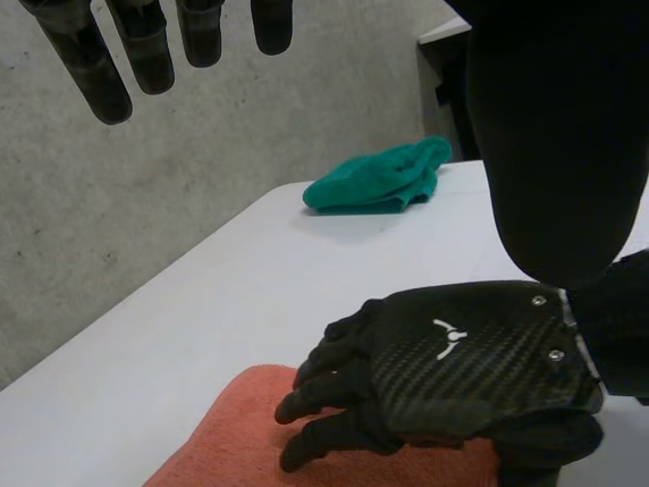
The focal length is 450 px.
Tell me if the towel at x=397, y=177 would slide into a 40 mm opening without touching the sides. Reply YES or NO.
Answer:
NO
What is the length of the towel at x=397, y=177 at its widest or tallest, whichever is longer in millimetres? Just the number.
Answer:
219
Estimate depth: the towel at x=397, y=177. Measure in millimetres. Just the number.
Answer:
628
